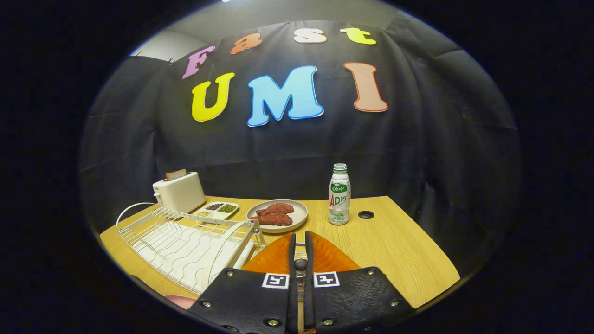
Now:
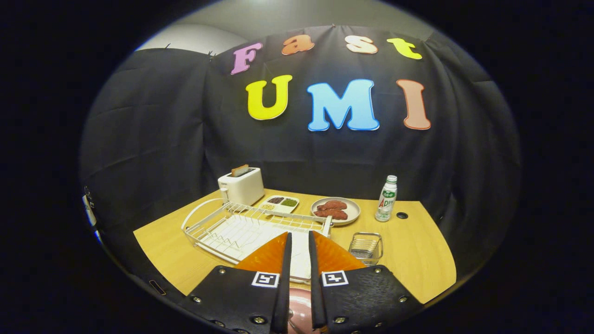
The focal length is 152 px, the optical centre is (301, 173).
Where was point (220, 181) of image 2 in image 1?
[154, 186]
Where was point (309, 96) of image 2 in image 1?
[250, 91]
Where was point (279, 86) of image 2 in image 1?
[221, 85]
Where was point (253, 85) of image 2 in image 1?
[199, 87]
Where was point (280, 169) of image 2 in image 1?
[221, 173]
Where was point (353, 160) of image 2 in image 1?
[297, 155]
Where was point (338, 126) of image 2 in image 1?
[277, 117]
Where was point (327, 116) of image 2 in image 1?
[266, 109]
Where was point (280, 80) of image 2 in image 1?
[222, 78]
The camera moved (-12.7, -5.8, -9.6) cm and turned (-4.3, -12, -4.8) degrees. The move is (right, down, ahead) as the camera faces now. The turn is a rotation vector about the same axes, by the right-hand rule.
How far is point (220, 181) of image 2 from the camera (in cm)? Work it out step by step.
In image 1: (154, 186)
Lens distortion: too large to triangulate
Depth ≈ 57.2 cm
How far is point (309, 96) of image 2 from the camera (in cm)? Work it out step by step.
In image 1: (250, 91)
Lens distortion: too large to triangulate
Depth ≈ 68.8 cm
